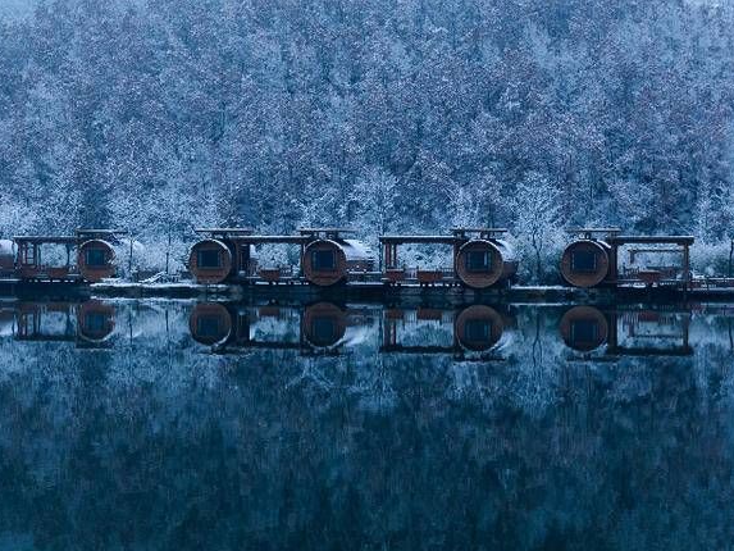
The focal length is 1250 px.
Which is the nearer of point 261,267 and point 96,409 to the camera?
point 96,409

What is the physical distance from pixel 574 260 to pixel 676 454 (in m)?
37.4

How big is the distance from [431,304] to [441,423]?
3251 cm

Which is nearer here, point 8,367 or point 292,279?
point 8,367

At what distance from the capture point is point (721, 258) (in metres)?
64.7

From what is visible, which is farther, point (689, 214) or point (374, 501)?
point (689, 214)

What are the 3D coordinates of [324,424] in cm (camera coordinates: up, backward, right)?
(-253, -2117, -72)

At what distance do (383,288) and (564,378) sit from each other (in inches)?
1168

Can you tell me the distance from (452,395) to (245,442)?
20.4ft

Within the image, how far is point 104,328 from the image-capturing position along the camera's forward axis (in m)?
40.3

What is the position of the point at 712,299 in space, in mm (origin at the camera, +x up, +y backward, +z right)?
(-1051, -55857, 15315)

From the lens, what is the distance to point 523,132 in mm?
77220

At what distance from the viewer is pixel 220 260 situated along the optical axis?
192 feet

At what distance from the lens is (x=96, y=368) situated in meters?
28.9

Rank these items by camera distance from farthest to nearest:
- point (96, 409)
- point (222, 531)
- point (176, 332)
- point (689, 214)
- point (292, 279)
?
point (689, 214) > point (292, 279) > point (176, 332) > point (96, 409) > point (222, 531)

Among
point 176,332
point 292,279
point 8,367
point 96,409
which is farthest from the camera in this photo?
point 292,279

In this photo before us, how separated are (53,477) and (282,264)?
49229mm

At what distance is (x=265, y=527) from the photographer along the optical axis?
48.5 feet

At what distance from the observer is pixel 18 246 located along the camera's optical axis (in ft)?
212

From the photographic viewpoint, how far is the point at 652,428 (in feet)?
69.1

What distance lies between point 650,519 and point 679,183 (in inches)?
2628

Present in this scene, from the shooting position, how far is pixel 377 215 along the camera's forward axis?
248 feet

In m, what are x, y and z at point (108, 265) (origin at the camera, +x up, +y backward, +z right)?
(0.49, -62.73, -13.10)
